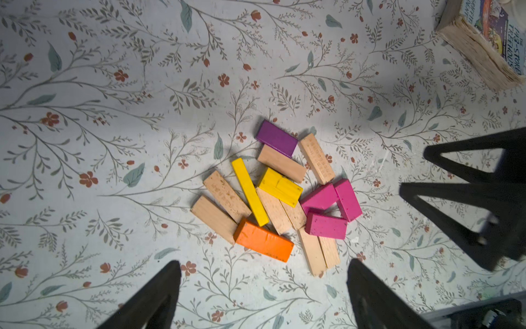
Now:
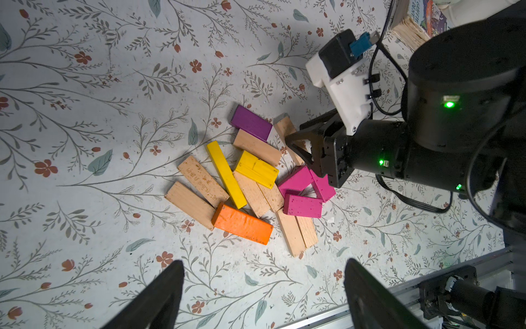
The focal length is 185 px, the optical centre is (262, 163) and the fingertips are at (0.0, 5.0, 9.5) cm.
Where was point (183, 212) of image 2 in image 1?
[206, 225]
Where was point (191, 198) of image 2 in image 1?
[214, 212]
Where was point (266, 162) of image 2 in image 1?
[289, 179]
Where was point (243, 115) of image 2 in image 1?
[268, 129]
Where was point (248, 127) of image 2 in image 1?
[272, 142]
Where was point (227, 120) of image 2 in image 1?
[252, 134]
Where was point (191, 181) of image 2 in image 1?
[215, 196]
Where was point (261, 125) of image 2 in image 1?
[286, 140]
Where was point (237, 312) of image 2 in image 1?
[254, 325]
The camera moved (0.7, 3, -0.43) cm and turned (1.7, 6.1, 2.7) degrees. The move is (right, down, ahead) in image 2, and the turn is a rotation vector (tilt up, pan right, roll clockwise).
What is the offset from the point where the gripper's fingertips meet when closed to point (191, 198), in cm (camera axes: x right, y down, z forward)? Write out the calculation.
Match in image 1: (214, 212)
Lens distortion: small
Without the rotation = (214, 212) rotated by (-1.7, -6.1, -2.7) degrees = (194, 222)
Shift in y = 222 - 198 = 24 px
Pixels from centre = 222 - 163 = 59 px
Depth = (focal length * move down - pixels from centre * move ahead) / shift = (185 * 3 - 59 * (-0.43)) / 24 = (555 - (-25.37)) / 24 = 580.37 / 24 = 24.2 cm
Right of the camera ~ -9.4 cm
Down from the camera ~ 4.2 cm
Offset = (right, down, depth) - fingertips = (-9.4, 4.2, 24.2) - (0.0, 5.0, 9.5) = (-9.4, -0.8, 14.7) cm
Would the fingertips close on that exact spot? no
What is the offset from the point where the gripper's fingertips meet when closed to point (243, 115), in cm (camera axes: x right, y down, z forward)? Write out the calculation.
Match in image 1: (268, 129)
Lens distortion: small
Without the rotation = (268, 129) rotated by (-1.7, -6.1, -2.7) degrees = (247, 135)
Shift in y = 135 - 115 = 20 px
Pixels from centre = 135 - 163 = -28 px
Depth = (focal length * move down - pixels from centre * move ahead) / shift = (185 * 3 - (-28) * (-0.43)) / 20 = (555 - 12.04) / 20 = 542.96 / 20 = 27.1 cm
Right of the camera ~ -2.8 cm
Down from the camera ~ -6.6 cm
Offset = (right, down, depth) - fingertips = (-2.8, -6.6, 27.1) - (0.0, 5.0, 9.5) = (-2.8, -11.6, 17.6) cm
Would the fingertips close on that exact spot? no
